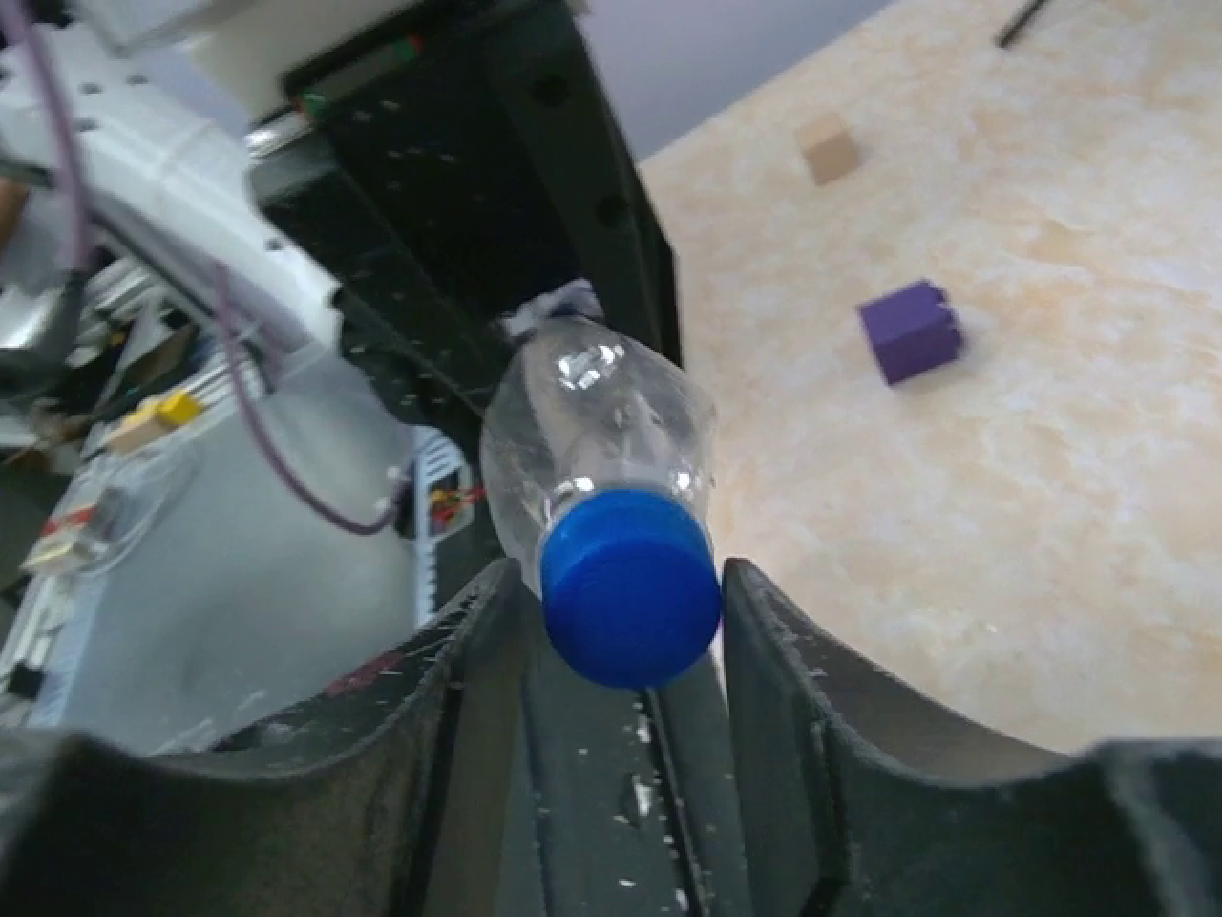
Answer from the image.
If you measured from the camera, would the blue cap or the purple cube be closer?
the blue cap

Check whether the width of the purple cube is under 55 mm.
yes

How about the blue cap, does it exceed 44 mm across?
no

